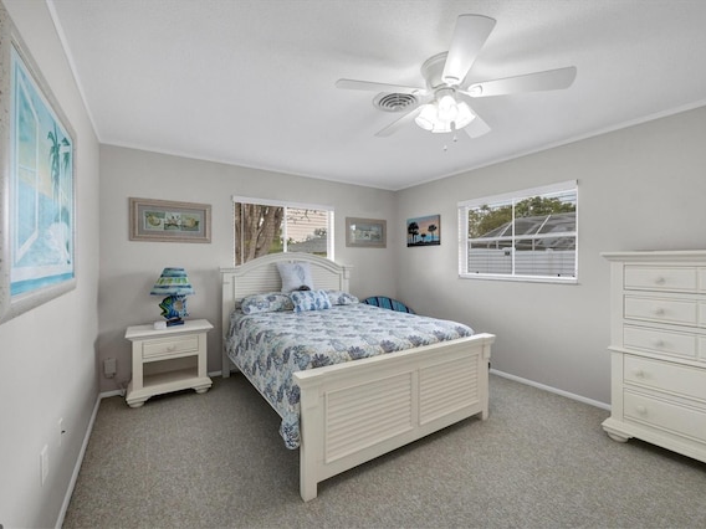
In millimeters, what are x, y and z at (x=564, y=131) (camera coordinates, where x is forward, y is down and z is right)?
(2858, -1149, 1824)

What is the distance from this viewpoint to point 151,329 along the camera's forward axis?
311cm

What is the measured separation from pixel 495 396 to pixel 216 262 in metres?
3.17

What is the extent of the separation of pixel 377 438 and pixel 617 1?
254 cm

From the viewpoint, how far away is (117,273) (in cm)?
325

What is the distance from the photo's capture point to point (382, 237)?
4992 mm

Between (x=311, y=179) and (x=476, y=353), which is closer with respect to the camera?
(x=476, y=353)

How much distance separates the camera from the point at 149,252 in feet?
11.2

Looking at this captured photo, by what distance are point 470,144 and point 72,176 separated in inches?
121

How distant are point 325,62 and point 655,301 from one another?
2.59 metres

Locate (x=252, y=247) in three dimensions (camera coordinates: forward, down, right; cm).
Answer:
(408, -20, -120)

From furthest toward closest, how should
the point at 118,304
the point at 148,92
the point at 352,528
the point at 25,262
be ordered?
the point at 118,304, the point at 148,92, the point at 352,528, the point at 25,262

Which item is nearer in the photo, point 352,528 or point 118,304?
point 352,528

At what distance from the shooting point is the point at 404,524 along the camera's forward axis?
1635mm

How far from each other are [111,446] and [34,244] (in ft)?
5.76

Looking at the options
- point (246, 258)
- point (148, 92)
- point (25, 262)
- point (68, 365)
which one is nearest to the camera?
point (25, 262)

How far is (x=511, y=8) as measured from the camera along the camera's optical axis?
1.49 meters

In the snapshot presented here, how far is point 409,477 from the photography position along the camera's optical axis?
6.50 feet

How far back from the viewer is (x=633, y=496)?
1800mm

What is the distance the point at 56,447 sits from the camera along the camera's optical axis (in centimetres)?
160

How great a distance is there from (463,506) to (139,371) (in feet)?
8.90

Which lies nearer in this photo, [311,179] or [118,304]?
[118,304]

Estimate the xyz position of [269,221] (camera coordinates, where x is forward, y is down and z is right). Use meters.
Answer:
(4.15, -0.53, -1.02)
